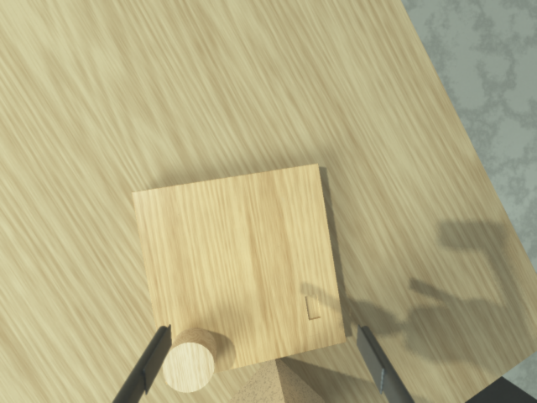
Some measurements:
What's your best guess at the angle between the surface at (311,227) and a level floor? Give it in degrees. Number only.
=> 0
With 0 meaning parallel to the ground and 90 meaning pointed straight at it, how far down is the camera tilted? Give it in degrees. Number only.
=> 83
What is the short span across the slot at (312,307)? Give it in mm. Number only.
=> 13
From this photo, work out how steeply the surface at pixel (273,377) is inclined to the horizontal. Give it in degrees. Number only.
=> 89
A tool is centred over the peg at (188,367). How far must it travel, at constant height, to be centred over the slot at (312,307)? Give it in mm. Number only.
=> 125
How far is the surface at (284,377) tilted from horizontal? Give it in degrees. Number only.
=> 90
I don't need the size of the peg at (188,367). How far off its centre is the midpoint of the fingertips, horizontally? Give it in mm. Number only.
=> 100
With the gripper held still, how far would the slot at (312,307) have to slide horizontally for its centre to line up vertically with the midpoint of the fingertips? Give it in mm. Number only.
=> 78
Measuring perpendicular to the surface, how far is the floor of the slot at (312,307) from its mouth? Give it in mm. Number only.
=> 3
